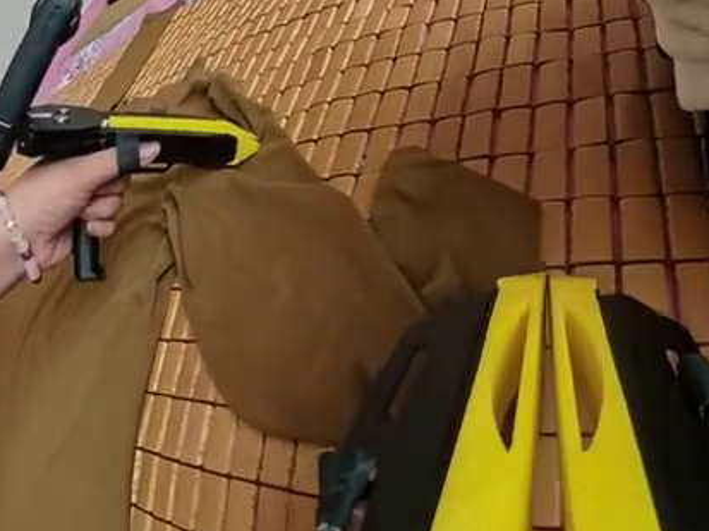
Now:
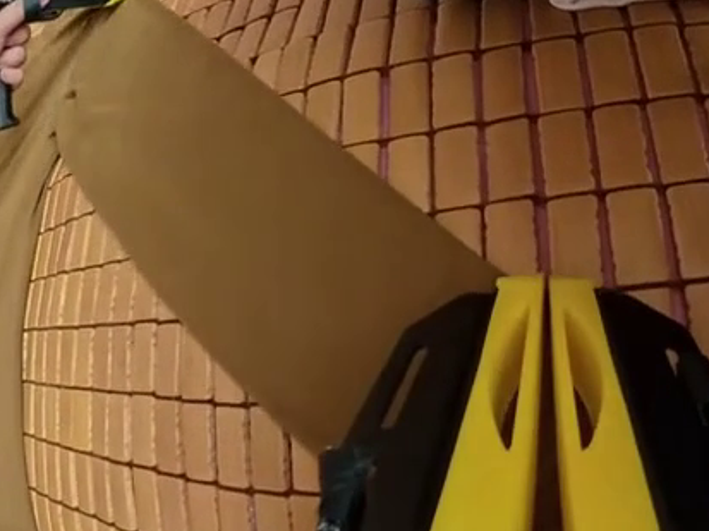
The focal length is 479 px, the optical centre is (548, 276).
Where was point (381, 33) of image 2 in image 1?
[654, 216]
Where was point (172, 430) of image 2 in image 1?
out of view
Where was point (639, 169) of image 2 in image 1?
out of view
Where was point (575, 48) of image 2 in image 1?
out of view
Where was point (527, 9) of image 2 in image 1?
out of view
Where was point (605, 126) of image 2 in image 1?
out of view
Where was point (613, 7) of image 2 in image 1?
out of view
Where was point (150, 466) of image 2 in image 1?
out of view
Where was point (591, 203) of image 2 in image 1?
out of view
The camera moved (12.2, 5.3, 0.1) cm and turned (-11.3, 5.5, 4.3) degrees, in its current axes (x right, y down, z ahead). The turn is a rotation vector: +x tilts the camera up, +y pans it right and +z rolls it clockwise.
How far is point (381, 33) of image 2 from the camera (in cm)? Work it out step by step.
In image 1: (654, 216)
Lens distortion: too large to triangulate
Depth ≈ 24.3 cm
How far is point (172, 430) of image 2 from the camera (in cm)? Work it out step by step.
In image 1: out of view, so can't triangulate
Depth ≈ 20.9 cm
